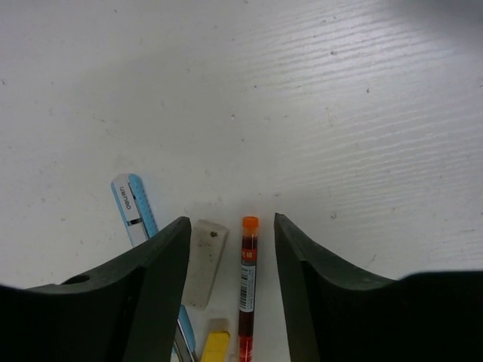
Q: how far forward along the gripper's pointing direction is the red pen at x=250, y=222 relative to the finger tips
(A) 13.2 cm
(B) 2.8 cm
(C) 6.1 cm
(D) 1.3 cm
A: D
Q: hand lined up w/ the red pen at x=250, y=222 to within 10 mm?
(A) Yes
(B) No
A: B
